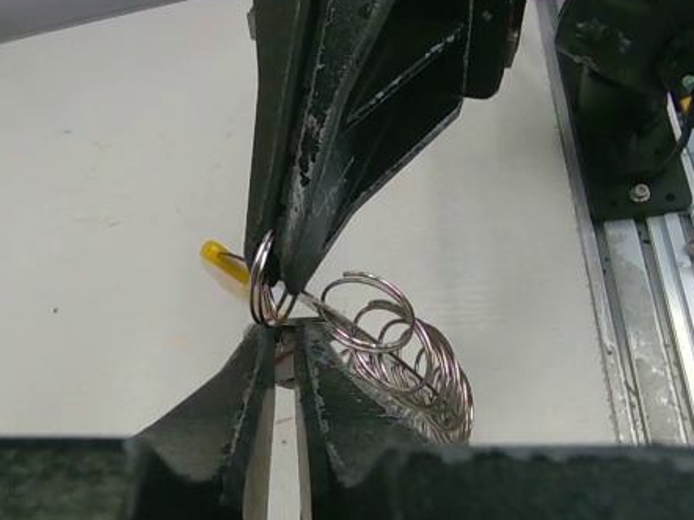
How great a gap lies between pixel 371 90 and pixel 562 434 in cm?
36.1

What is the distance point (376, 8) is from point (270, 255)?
54mm

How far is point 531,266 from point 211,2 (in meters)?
0.469

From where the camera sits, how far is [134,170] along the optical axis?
0.610 meters

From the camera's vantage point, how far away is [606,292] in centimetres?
47.1

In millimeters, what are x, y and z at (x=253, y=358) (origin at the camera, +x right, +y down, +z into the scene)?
(-18, 19, 116)

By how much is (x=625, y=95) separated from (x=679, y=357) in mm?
189

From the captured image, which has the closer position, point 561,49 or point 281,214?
point 281,214

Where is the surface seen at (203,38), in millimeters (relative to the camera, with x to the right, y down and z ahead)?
(-160, -246, 670)

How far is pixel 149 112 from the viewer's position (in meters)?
0.640

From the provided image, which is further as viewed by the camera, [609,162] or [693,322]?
[609,162]

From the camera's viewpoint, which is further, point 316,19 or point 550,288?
point 550,288

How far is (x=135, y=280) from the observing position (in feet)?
1.820

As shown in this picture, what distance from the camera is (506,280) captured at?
48.6 centimetres

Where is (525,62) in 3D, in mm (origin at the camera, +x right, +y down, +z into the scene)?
(158, -177, 567)

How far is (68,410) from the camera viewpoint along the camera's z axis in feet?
1.684

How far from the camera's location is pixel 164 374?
510mm

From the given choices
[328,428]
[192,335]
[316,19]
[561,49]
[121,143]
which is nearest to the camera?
[328,428]

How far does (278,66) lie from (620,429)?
392 mm

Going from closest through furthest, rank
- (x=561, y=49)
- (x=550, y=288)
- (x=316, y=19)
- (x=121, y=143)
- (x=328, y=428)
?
(x=328, y=428)
(x=316, y=19)
(x=561, y=49)
(x=550, y=288)
(x=121, y=143)

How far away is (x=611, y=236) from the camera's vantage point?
19.18 inches

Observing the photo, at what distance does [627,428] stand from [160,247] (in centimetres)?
40.5

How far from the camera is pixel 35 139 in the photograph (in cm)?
66.1
